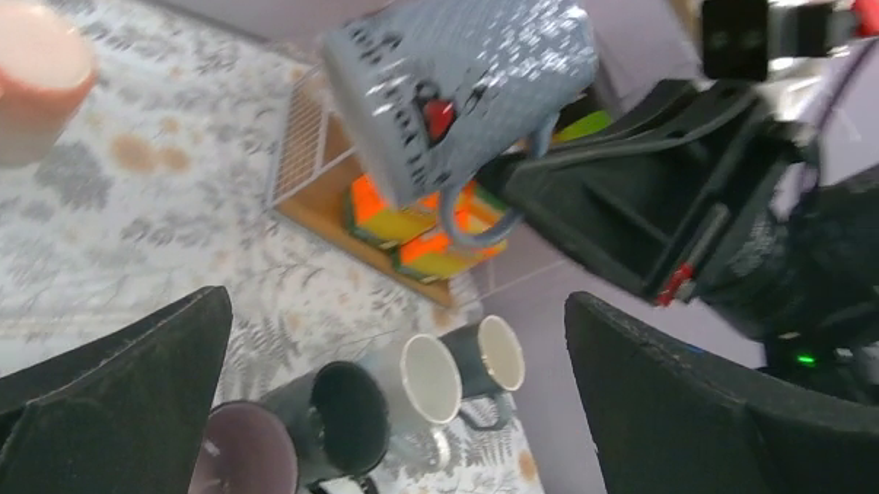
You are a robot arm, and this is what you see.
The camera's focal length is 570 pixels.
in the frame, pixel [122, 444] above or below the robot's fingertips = below
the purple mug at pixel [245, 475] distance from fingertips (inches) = 13
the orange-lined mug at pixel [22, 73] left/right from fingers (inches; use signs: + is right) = -9
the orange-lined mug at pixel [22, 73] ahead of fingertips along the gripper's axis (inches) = 9
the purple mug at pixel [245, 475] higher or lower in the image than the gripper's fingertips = lower
